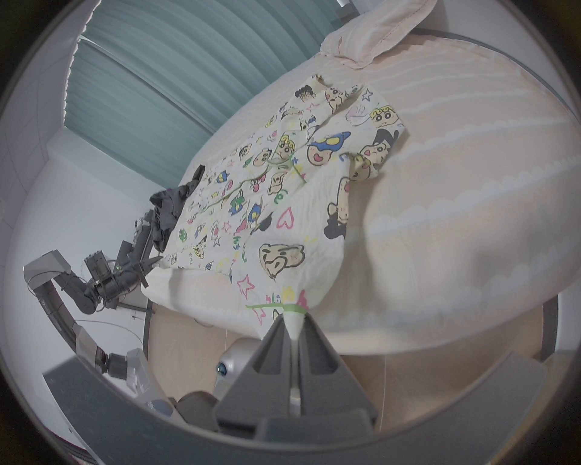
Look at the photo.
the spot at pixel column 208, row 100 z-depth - 1159 millimetres
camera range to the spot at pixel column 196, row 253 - 294 millimetres
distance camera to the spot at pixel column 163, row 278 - 462 millimetres
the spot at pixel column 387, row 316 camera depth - 103 millimetres
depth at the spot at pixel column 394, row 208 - 127 millimetres
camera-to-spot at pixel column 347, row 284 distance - 127 millimetres
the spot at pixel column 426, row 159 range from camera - 120 millimetres
